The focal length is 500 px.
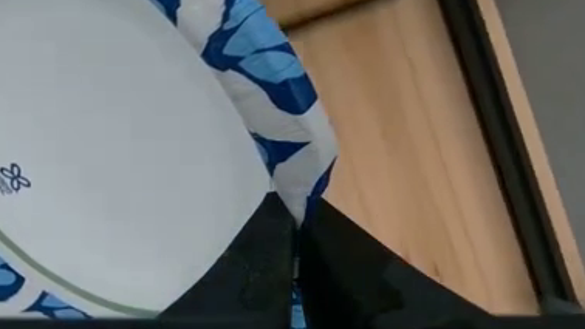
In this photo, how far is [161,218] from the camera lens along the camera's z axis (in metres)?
0.158

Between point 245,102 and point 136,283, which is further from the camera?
point 136,283

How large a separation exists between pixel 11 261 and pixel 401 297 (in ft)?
0.500

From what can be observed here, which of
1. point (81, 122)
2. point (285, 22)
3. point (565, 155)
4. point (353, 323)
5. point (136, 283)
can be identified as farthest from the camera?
point (565, 155)

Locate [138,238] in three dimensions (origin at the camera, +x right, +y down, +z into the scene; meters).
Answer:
(-0.051, 0.024, 0.164)

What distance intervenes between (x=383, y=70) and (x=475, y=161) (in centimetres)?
9.9

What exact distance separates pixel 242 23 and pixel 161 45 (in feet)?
0.156

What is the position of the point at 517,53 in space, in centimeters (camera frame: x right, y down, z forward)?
(53.7, -26.9, 123.0)

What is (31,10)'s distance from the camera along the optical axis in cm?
13.0

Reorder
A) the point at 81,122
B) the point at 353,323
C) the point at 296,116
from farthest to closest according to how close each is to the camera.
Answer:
the point at 81,122
the point at 296,116
the point at 353,323

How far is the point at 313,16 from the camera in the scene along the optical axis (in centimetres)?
38.4

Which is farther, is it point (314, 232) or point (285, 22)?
point (285, 22)

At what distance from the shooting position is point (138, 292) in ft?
0.557

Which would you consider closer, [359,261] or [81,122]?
[359,261]

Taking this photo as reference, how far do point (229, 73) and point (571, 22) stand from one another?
137.6 cm

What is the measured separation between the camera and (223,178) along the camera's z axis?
0.142 meters

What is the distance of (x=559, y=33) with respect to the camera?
1238 millimetres

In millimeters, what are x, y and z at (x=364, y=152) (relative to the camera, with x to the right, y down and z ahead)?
(54, -10, 390)

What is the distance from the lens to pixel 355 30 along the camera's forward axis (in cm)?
38.7

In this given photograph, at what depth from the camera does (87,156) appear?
15.4 centimetres

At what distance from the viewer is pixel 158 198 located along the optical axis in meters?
0.155

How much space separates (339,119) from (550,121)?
1.030m

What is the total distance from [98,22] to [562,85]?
1322 mm
